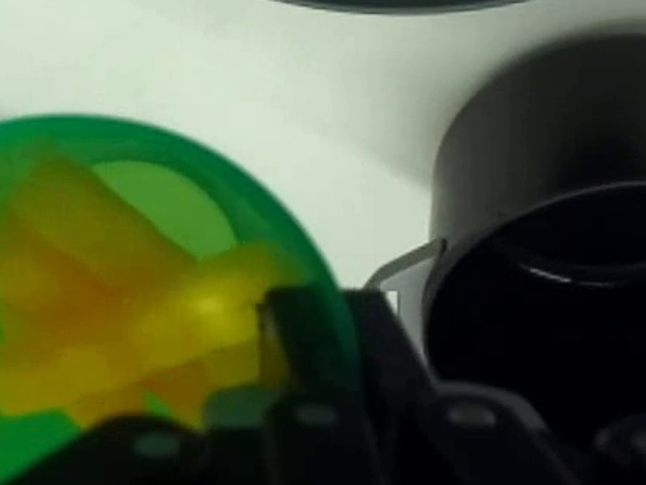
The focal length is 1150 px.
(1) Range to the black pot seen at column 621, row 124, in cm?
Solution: 32.1
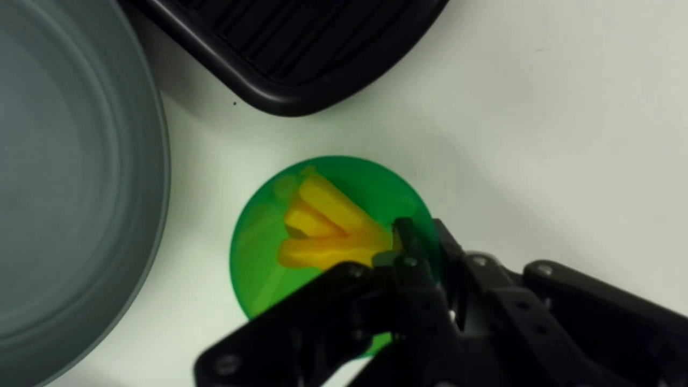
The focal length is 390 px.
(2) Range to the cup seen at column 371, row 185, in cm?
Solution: 17.6
